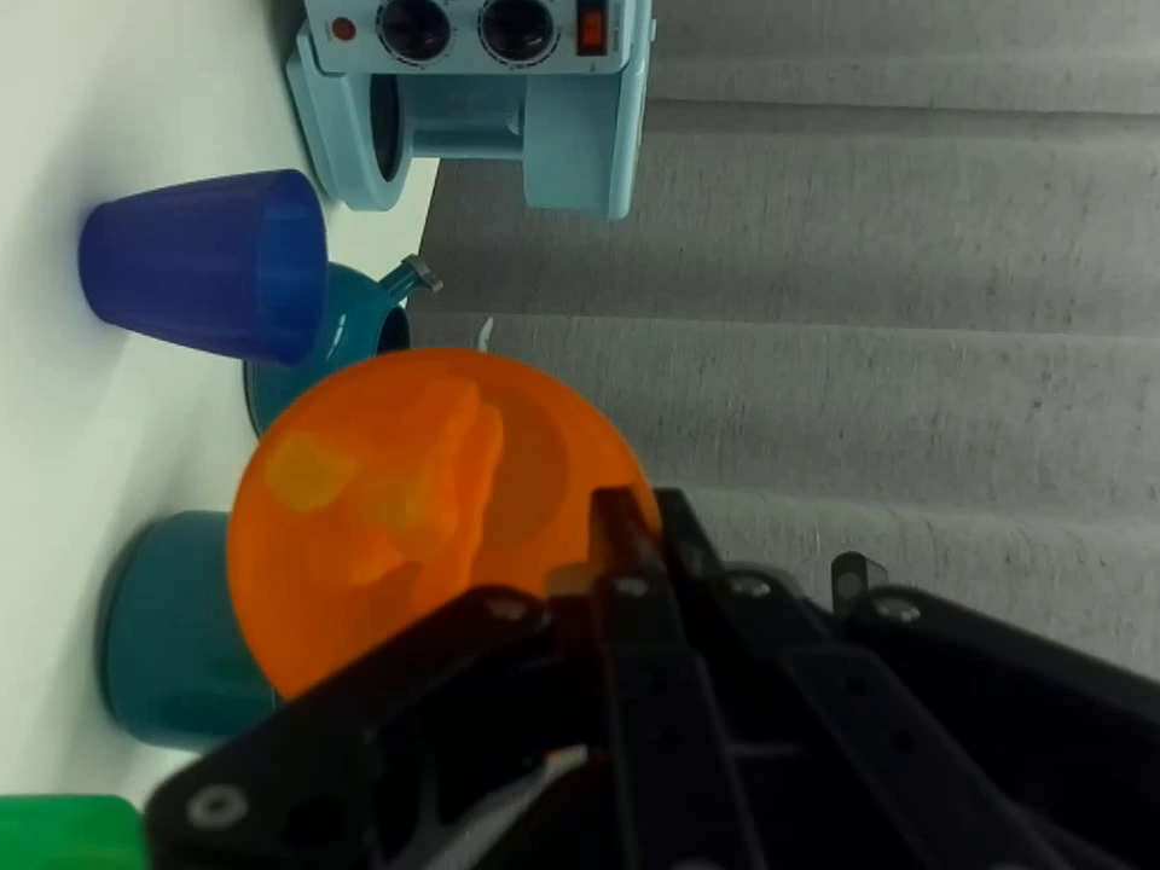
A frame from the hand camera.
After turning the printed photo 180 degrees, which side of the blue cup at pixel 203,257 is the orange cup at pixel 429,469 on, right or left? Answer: Left.
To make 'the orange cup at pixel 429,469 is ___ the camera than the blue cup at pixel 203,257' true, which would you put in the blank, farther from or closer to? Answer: Closer to.
